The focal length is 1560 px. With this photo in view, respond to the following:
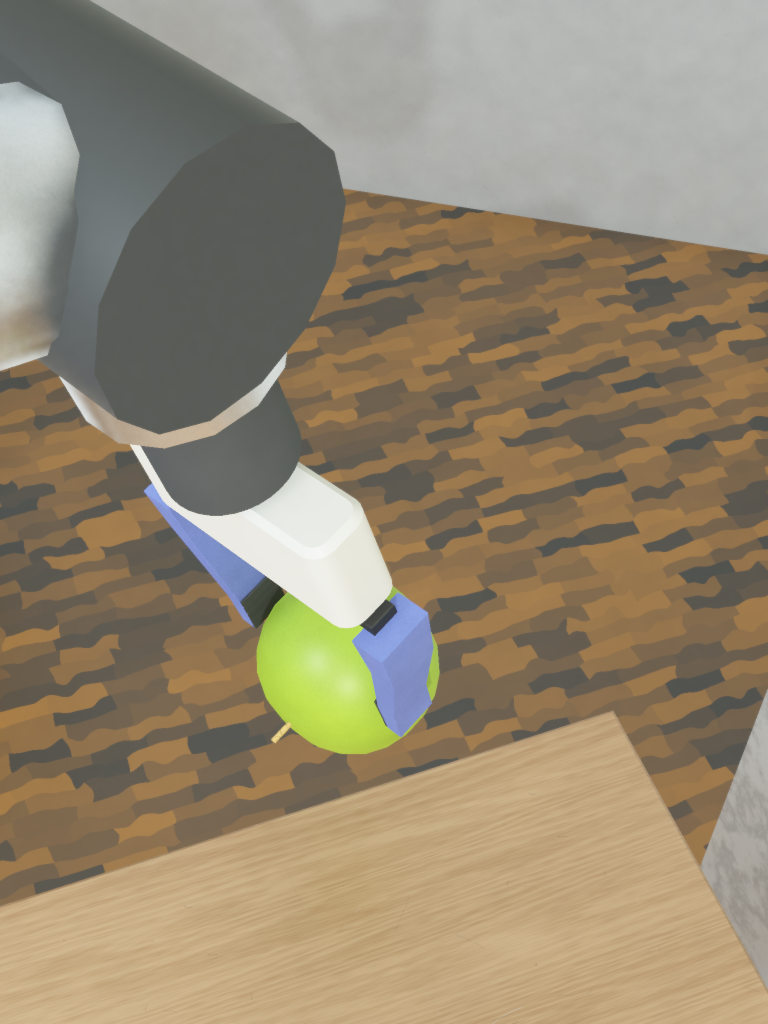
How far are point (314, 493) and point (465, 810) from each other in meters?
0.267

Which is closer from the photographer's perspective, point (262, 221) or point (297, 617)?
point (262, 221)

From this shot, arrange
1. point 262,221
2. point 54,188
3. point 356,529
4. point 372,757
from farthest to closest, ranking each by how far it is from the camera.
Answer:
1. point 372,757
2. point 356,529
3. point 262,221
4. point 54,188

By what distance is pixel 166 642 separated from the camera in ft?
6.318

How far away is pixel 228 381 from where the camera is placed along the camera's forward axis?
453 millimetres

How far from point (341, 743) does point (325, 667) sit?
3.7cm

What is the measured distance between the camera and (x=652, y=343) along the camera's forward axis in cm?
229.4

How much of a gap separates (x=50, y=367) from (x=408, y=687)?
22.1cm

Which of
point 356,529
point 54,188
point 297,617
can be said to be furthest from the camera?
point 297,617

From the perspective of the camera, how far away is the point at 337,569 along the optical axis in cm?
52.7

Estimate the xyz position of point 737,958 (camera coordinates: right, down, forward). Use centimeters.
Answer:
(15.9, 20.1, 69.9)

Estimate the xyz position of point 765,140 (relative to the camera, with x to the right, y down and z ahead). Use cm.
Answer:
(55.9, -54.4, 227.7)

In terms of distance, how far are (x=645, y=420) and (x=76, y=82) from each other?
184.1cm

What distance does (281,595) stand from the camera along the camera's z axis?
0.682 metres

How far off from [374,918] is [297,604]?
161mm

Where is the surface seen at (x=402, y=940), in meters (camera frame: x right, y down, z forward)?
(0.008, 0.193, 0.701)

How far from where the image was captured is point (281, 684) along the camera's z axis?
64.4 centimetres

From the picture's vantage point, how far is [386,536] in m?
2.044

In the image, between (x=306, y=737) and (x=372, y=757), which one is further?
(x=372, y=757)

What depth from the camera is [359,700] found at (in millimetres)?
634

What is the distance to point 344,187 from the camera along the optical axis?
2509 millimetres

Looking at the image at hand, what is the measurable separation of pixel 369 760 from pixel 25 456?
667mm

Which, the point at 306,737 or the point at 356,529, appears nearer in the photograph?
the point at 356,529
